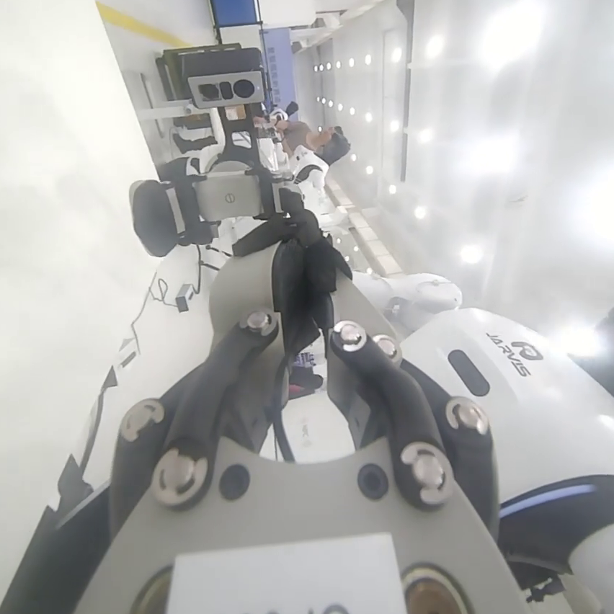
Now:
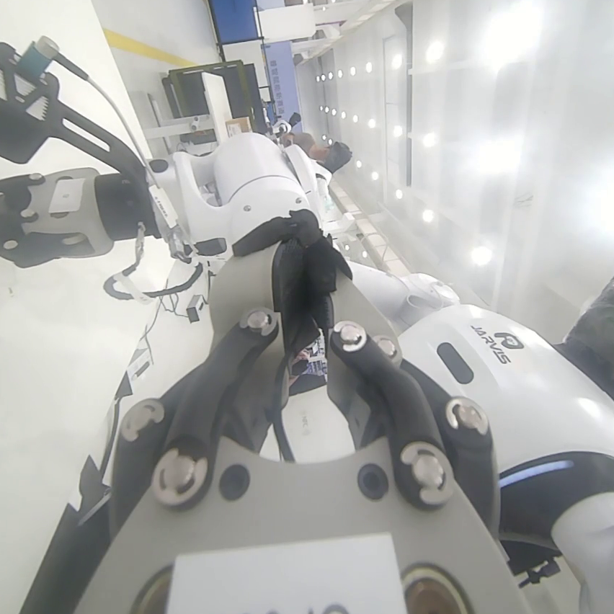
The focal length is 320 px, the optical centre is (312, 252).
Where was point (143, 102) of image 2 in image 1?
[136, 82]
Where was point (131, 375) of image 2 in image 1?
[117, 366]
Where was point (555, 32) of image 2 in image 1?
[556, 32]
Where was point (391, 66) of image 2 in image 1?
[390, 59]
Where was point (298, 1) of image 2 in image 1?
out of view
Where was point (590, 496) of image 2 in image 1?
[613, 523]
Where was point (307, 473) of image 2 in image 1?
on the gripper
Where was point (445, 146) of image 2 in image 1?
[440, 143]
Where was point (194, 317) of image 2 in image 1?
[184, 307]
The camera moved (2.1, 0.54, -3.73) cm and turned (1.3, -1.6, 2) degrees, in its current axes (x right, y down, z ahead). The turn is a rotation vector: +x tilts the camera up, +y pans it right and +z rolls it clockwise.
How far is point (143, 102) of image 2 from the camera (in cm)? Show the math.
In image 1: (136, 82)
Lens distortion: small
Without the rotation = (136, 82) rotated by (-1.3, 1.6, -2) degrees = (144, 100)
Parallax in y = 100 − 102 = -2 px, too small to triangulate
Depth by eye ≈ 242.6 cm
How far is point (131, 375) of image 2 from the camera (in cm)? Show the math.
In image 1: (117, 366)
Lens distortion: small
Without the rotation = (117, 366) rotated by (-1.3, 1.6, -2) degrees = (132, 379)
Parallax in y = 379 − 375 = 4 px, too small to triangulate
Depth by eye ≈ 161.7 cm
